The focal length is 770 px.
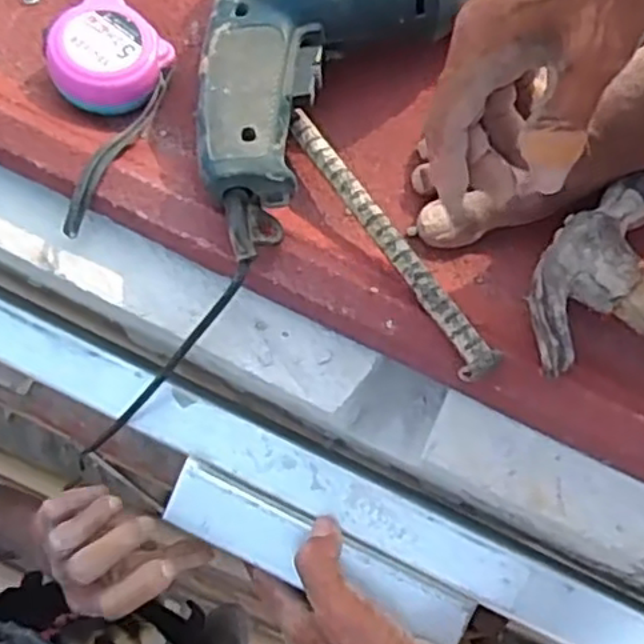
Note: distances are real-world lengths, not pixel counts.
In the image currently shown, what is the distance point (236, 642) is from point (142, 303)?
1007 mm

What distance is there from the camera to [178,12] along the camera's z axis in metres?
0.48

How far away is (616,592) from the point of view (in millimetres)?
451

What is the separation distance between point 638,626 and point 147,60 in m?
0.43

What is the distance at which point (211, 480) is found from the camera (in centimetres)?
45.1

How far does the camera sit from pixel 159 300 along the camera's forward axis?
442 millimetres

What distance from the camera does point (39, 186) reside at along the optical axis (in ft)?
1.47

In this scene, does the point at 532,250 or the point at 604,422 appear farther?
the point at 532,250

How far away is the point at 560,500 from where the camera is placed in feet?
1.36

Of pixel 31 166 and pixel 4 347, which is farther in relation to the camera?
pixel 4 347

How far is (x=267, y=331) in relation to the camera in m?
0.44

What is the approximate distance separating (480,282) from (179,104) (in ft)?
0.69

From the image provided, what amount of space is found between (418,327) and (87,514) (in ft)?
0.76

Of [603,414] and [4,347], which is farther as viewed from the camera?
[4,347]

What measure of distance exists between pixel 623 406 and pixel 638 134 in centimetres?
14.5

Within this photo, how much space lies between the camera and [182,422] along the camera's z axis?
0.47m

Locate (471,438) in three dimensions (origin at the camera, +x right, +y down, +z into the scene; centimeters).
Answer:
(8.2, 6.4, 42.6)

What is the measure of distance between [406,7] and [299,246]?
14.5 centimetres

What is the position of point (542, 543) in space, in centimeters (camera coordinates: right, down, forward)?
(13.0, 13.1, 46.0)

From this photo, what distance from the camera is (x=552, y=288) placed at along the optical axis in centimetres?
40.3

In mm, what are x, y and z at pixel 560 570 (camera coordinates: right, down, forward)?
(139, 145, 453)
